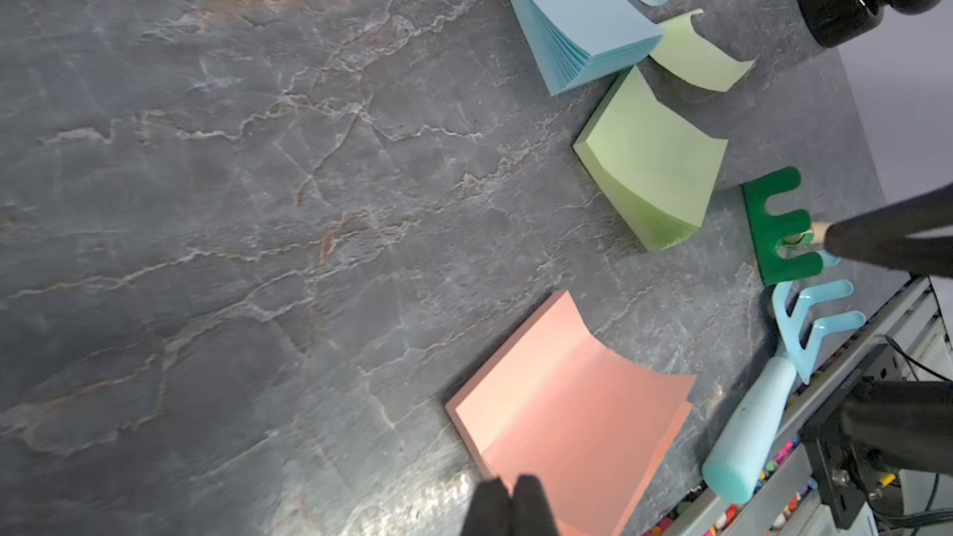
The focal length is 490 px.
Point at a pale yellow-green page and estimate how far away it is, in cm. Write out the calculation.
Position in the image: (685, 51)
Edge pixels: (664, 21), (731, 86)
Size in pixels = √((731 - 664)² + (86 - 21)²) = 93 px
Actual size ≈ 6.4 cm
Depth = focal length · actual size / size in pixels = 490 · 6.4 / 93 = 33.7 cm
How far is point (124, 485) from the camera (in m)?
0.129
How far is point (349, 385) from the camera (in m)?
0.168
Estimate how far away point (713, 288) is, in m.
0.311
